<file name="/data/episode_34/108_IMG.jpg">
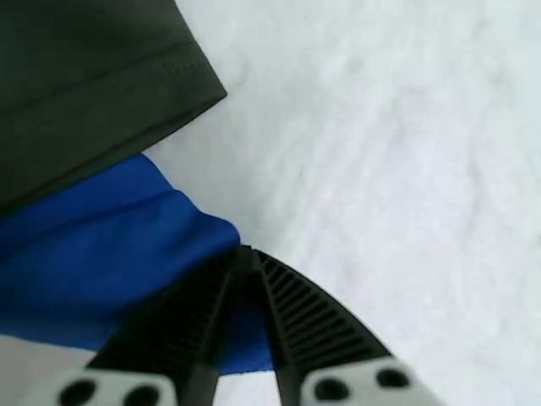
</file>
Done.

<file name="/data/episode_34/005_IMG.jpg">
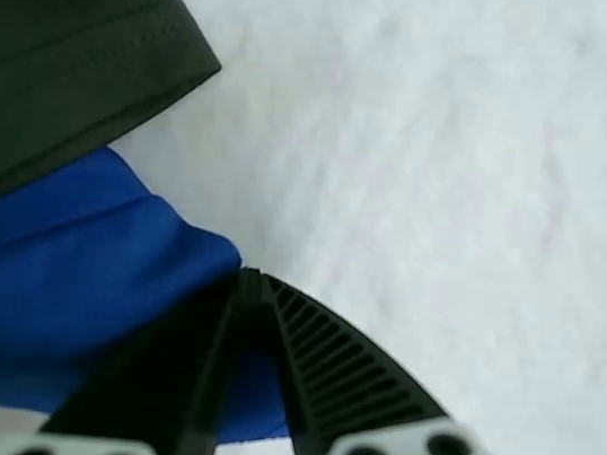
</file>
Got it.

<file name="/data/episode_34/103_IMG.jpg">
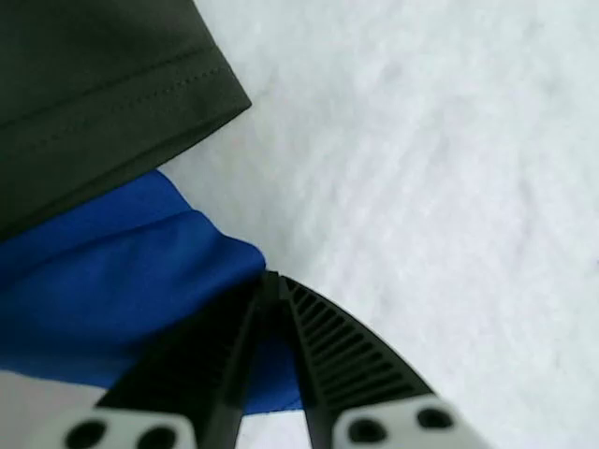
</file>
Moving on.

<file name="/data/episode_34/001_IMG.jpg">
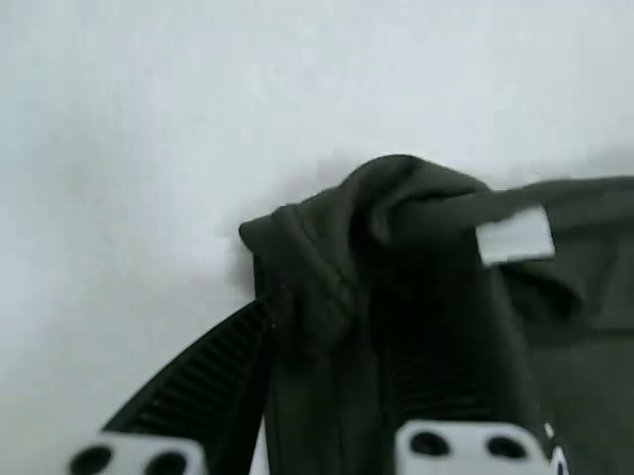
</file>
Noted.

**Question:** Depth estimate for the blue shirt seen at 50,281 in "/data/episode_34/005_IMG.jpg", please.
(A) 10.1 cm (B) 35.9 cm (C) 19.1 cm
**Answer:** (A)

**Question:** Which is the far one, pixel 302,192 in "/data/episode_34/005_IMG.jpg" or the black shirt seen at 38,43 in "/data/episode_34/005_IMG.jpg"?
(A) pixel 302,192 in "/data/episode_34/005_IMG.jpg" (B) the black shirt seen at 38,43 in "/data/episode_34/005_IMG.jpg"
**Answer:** (A)

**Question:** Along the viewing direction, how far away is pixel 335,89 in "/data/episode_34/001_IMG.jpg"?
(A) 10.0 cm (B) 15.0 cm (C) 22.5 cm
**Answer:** (B)

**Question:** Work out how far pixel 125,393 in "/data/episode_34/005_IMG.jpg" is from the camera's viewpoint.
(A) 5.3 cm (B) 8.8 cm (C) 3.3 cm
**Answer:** (B)

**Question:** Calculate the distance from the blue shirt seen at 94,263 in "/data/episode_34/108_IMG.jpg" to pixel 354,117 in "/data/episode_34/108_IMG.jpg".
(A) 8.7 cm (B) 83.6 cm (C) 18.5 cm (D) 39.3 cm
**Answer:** (A)

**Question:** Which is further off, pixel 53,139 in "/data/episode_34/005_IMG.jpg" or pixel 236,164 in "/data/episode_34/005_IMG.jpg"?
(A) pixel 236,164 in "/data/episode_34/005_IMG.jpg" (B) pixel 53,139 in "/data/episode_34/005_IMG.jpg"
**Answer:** (A)

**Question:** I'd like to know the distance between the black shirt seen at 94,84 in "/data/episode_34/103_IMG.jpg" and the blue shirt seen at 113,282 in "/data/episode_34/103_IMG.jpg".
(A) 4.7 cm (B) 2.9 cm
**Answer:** (A)

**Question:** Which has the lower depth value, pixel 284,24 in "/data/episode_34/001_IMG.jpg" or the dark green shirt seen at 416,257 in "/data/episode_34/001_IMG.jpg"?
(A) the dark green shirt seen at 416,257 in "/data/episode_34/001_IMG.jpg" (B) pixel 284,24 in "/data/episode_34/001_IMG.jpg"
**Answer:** (A)

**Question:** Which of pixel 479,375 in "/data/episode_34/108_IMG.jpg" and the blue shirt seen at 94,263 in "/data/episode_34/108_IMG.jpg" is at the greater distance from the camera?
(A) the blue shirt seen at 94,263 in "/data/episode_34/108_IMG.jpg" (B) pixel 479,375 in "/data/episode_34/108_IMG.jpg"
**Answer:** (B)

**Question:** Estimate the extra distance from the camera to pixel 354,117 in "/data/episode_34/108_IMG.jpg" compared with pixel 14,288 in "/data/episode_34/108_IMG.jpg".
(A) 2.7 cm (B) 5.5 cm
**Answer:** (A)

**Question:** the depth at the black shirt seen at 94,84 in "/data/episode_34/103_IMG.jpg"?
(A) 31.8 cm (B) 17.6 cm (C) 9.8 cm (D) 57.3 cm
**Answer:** (C)

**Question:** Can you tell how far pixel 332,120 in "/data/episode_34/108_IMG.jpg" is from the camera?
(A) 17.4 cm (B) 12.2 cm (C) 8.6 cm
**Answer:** (B)

